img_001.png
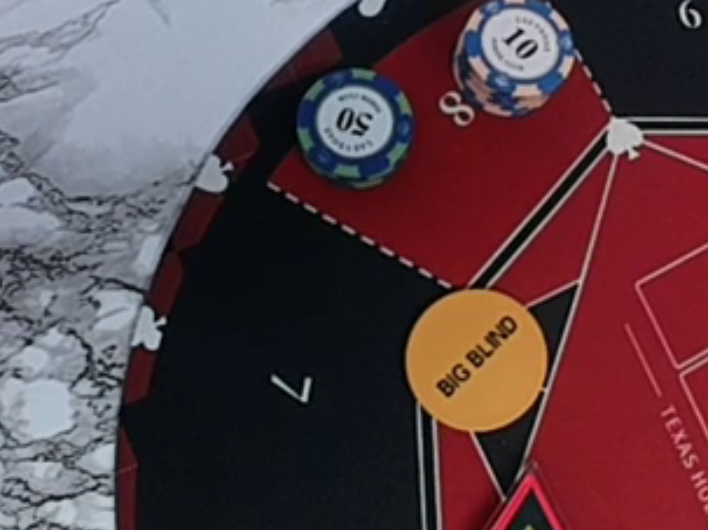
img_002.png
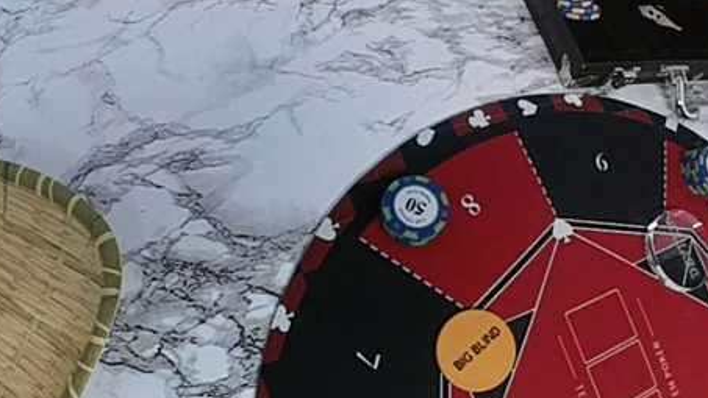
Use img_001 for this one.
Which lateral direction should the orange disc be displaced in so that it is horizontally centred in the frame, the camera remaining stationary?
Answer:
left
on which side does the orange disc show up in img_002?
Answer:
right
